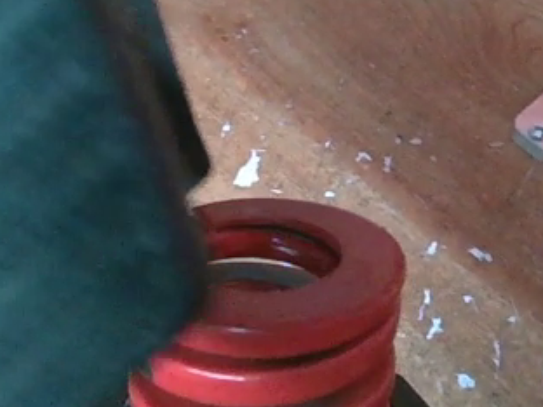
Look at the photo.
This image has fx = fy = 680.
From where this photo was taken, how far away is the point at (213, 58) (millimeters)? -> approximately 324mm
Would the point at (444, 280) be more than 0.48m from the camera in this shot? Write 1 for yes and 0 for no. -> 0
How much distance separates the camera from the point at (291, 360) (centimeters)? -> approximately 6.2cm
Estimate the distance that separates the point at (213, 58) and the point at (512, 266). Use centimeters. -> approximately 16.5cm
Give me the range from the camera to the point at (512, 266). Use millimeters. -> approximately 261mm
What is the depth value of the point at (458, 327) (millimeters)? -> approximately 253mm
